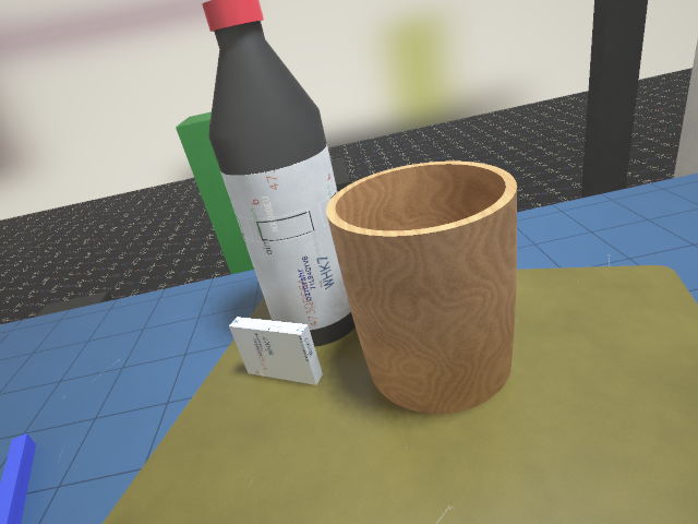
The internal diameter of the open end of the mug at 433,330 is 84mm.
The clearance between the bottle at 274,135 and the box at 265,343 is 22mm.
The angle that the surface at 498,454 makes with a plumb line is 90 degrees.
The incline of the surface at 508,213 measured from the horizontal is 90 degrees.
